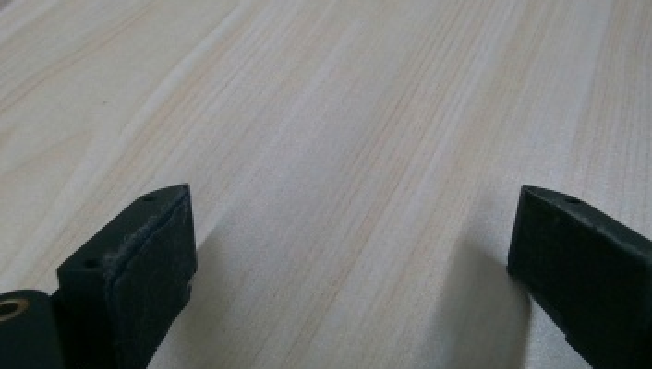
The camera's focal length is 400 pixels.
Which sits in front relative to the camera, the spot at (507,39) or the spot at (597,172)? the spot at (597,172)
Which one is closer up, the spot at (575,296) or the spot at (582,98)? the spot at (575,296)
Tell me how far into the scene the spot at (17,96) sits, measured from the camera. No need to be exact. 13 centimeters
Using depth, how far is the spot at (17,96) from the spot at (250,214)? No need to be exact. 9 centimeters
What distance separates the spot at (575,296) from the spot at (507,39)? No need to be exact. 10 centimeters
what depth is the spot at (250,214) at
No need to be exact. 11 centimeters
